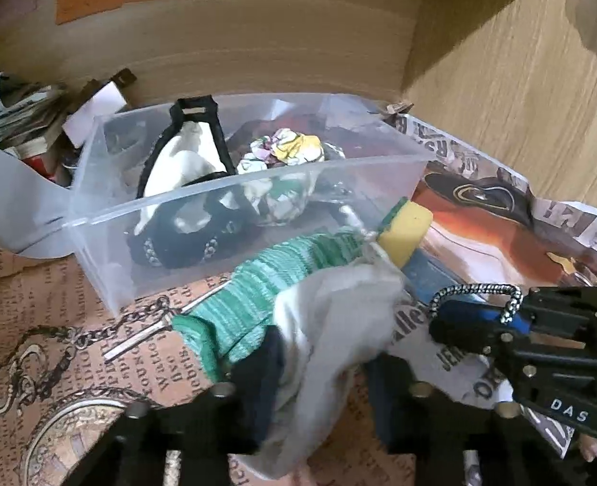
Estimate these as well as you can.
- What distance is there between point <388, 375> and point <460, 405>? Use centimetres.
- 2.7 centimetres
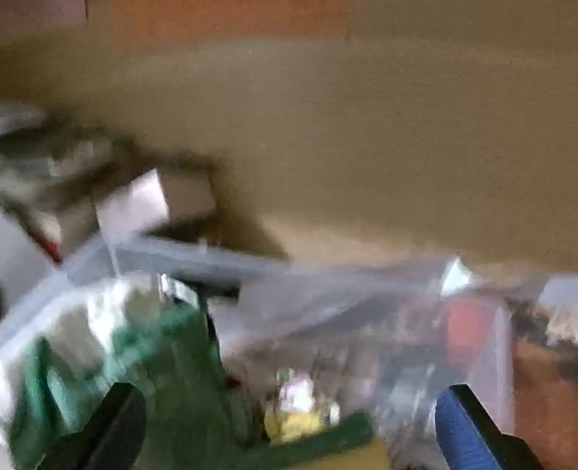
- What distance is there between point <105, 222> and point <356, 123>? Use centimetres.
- 20.7 centimetres
